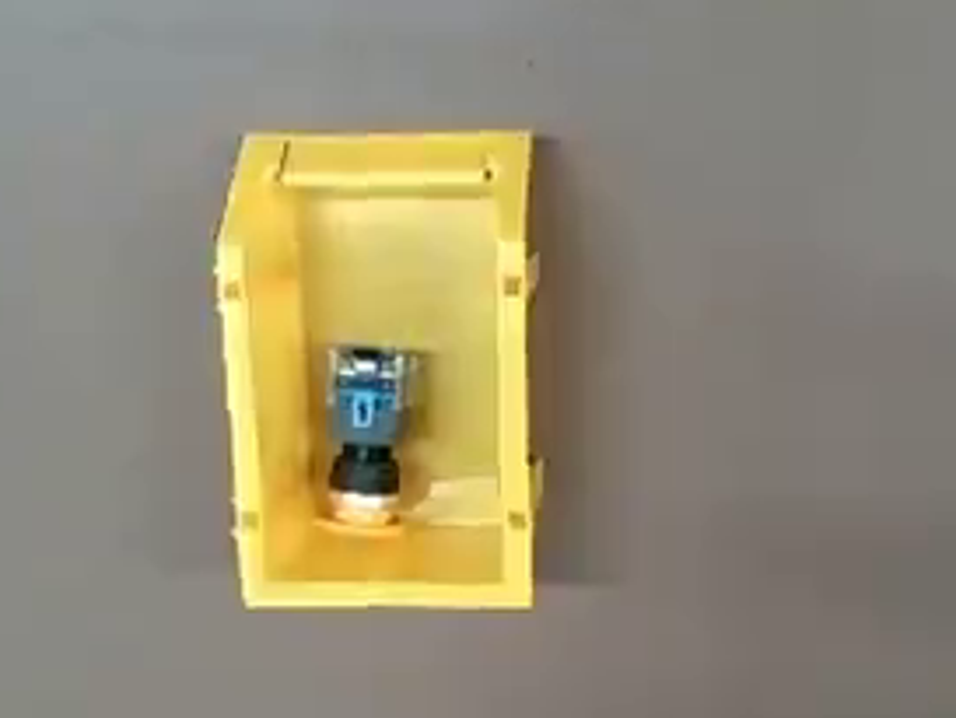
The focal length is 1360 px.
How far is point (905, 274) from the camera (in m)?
0.566
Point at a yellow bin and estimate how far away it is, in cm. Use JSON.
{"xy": [386, 239], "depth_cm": 55.8}
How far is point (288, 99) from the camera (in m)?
0.554
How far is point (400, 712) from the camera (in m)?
0.622
